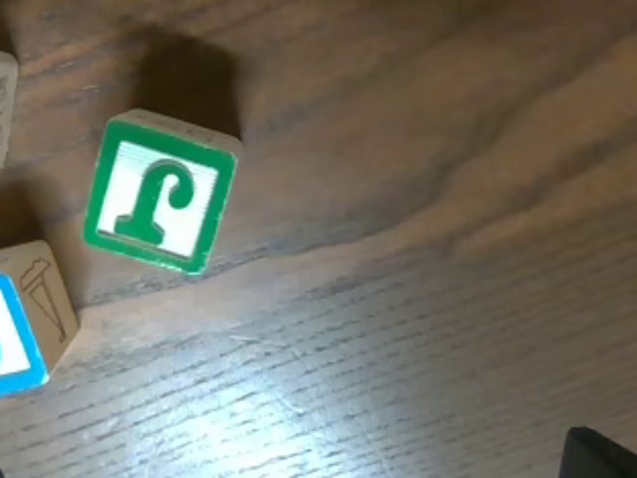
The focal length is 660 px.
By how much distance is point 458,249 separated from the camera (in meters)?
0.189

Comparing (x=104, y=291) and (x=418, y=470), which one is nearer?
(x=104, y=291)

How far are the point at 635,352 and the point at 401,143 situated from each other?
0.096 meters

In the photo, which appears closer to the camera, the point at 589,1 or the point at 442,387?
the point at 589,1

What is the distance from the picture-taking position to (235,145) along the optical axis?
16.6 cm

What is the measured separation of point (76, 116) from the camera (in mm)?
170

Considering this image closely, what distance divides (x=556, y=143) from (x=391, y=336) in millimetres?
70

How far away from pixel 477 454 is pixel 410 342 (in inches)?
1.75

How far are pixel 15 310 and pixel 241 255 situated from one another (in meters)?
0.061

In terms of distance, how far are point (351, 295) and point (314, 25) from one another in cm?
7.4

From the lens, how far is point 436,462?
0.679ft

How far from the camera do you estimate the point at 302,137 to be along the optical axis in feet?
0.581

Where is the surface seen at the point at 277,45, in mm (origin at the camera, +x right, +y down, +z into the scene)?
(-11, -49, 170)

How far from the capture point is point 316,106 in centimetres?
17.5

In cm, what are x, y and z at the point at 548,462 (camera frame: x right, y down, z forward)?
(7.1, 7.0, 21.0)

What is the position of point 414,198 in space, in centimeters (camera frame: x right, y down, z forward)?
(2.6, -1.1, 18.4)

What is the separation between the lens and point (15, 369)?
0.155m

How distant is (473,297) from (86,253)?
0.110 m

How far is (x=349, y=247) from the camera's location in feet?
0.610

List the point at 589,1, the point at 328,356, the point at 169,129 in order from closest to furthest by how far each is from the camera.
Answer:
1. the point at 169,129
2. the point at 589,1
3. the point at 328,356

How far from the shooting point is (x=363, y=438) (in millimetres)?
202

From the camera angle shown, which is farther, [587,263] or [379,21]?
[587,263]

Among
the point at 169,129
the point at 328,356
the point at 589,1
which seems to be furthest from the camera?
the point at 328,356
